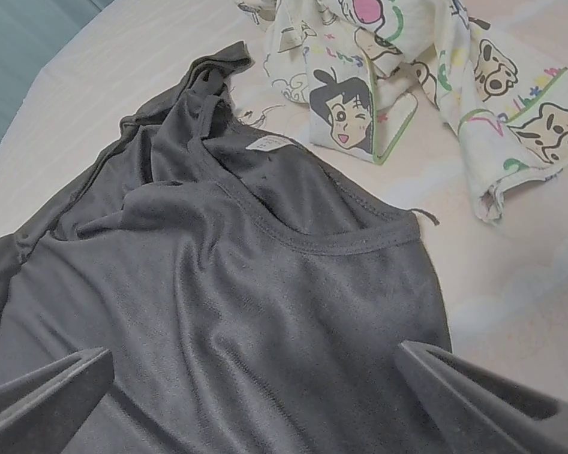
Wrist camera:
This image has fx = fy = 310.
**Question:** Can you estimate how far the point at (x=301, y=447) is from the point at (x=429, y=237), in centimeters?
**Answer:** That's roughly 12.0 cm.

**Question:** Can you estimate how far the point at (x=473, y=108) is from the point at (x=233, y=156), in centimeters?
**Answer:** That's roughly 14.8 cm.

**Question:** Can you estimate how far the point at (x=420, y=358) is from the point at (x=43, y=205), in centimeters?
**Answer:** That's roughly 48.3 cm.

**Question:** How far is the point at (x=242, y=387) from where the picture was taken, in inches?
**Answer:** The point at (x=242, y=387) sits about 6.2 in away.

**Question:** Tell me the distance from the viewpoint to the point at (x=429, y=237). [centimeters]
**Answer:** Roughly 15.3 cm.

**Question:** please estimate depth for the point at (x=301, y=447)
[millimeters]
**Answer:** 133 mm or so.

